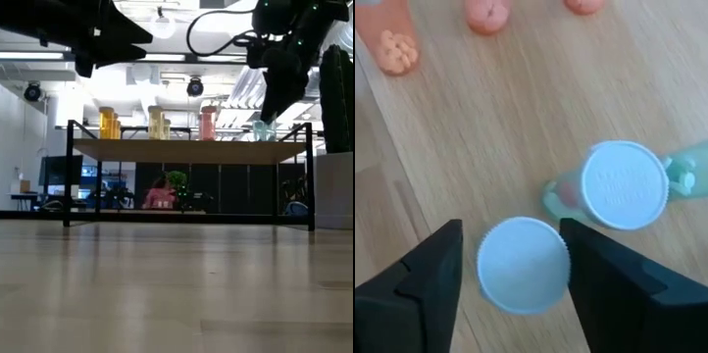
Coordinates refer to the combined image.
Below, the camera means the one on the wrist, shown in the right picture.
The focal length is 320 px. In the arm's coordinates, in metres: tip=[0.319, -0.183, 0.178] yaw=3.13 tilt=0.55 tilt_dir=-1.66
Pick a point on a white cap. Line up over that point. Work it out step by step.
White cap: pixel (524, 265)
Going straight down, the gripper lands at: (516, 231)
Error right in the image ≈ -0.001 m
Error up in the image ≈ -0.010 m
Image right, in the arm's axes = (cos(yaw), sin(yaw)) = (cos(3.13), sin(3.13)) = (-1.000, 0.012)
Image up, in the arm's axes = (-sin(yaw), cos(yaw)) = (-0.012, -1.000)
Move = error right × image right + error up × image up = -0.001 × (-1.000, 0.012) + (-0.010) × (-0.012, -1.000) = (0.001, 0.010) m
New position = tip + move = (0.319, -0.183) + (0.001, 0.010) = (0.320, -0.173) m
Length of the move = √(0.001² + 0.010²) = 0.010 m
Lined up before the move (within 0.02 m)? 0.010 < 0.02, so yes
